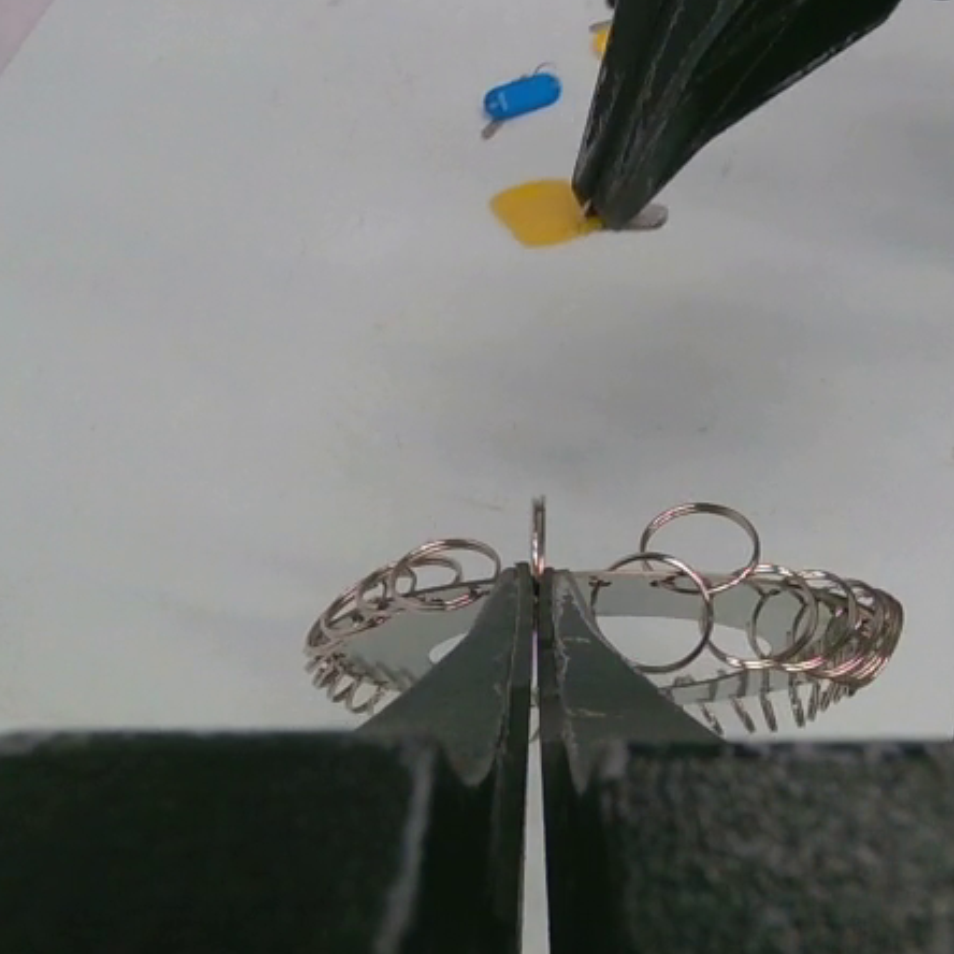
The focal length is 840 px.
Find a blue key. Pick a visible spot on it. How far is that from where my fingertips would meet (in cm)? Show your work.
Where the fingertips would meet: at (534, 588), depth: about 14.9 cm
Blue key: at (521, 95), depth: about 51.2 cm
Forward = object depth - fingertip depth = 51.2 - 14.9 = 36.3 cm
Right of the fingertips: about -1.3 cm
Down from the fingertips: about -25.8 cm
Straight-line distance = sqrt(forward^2 + right^2 + down^2) = sqrt(36.3^2 + (-1.3)^2 + (-25.8)^2) = 44.6 cm
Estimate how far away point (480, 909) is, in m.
0.062
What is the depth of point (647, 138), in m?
0.180
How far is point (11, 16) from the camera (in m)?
0.608
